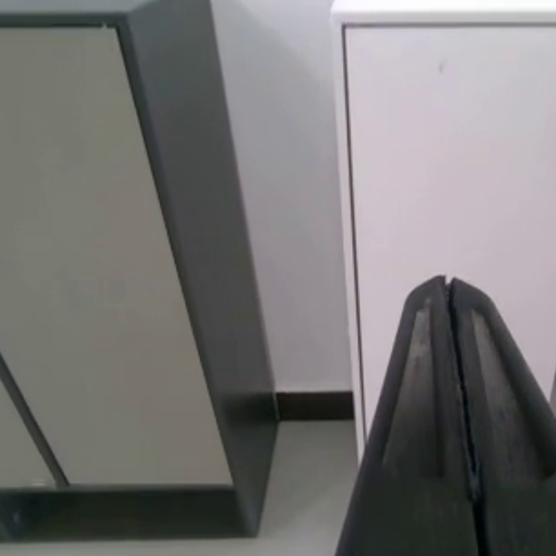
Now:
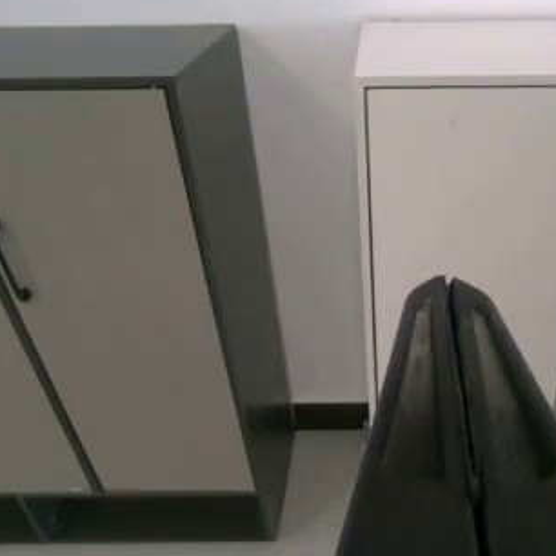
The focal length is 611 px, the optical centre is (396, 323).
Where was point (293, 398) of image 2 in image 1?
[276, 387]
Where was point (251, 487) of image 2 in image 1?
[229, 481]
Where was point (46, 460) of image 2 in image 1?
[6, 455]
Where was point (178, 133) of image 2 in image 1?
[134, 80]
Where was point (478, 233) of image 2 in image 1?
[471, 196]
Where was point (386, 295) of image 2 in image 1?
[370, 270]
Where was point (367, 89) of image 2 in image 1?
[346, 27]
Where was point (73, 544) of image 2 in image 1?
[40, 543]
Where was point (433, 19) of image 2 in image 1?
out of view
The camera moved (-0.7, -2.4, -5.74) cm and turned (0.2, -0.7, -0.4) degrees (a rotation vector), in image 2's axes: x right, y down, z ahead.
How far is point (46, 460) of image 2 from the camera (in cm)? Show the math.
Match in image 1: (6, 455)
Lens distortion: small
With the camera's turn undone = (6, 455) rotated by (-0.2, 0.7, 0.4) degrees = (15, 454)
Disparity in x = 15 - 46 = -31 px
Pixels from centre = 15 - 396 = -381 px
Depth = (focal length * move right - pixels from centre * move ahead) / disparity = (611 * (-0.7) - (-381) * (-5.74)) / (-31) = (-427.7 - 2186.94) / (-31) = -2614.64 / (-31) = 84.3 cm
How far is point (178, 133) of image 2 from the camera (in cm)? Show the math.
Match in image 1: (134, 80)
Lens distortion: small
With the camera's turn undone = (134, 80) rotated by (-0.2, 0.7, 0.4) degrees = (145, 82)
Disparity in y = 82 - 133 = -51 px
Pixels from centre = 82 - 323 = -241 px
Depth = (focal length * move down - pixels from centre * move ahead) / disparity = (611 * (-2.4) - (-241) * (-5.74)) / (-51) = (-1466.4 - 1383.34) / (-51) = -2849.74 / (-51) = 55.9 cm
